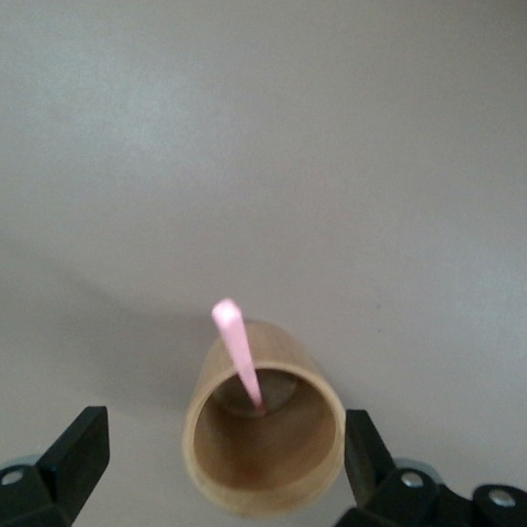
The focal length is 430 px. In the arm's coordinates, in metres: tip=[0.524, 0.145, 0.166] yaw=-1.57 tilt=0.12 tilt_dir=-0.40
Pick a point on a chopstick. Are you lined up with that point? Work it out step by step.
Chopstick: at (240, 356)
Going straight down, the gripper lands at: (231, 384)
Gap right in the picture ≈ 0.004 m
Gap up in the picture ≈ 0.024 m
Picture right, in the arm's axes = (cos(yaw), sin(yaw)) = (cos(-1.57), sin(-1.57)) = (0.001, -1.000)
Picture up, in the arm's axes = (-sin(yaw), cos(yaw)) = (1.000, 0.001)
Move = gap right × picture right + gap up × picture up = 0.004 × (0.001, -1.000) + 0.024 × (1.000, 0.001) = (0.024, -0.004) m
Target = tip + move = (0.524, 0.145) + (0.024, -0.004) = (0.548, 0.141) m
Distance to move = √(0.024² + (-0.004)²) = 0.024 m
Lined up (within 0.02 m)? 0.024 ≥ 0.02, so no
